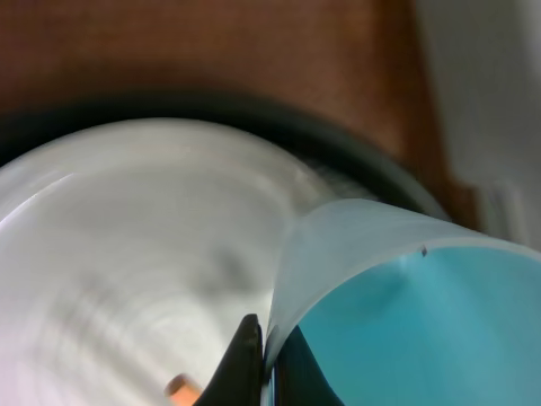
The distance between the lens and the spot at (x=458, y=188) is 23 centimetres.
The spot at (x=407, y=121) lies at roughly 22 centimetres from the camera.
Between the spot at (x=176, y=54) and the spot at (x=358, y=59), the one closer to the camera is the spot at (x=176, y=54).
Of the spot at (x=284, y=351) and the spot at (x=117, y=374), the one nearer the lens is the spot at (x=284, y=351).
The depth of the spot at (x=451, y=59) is 21 centimetres.
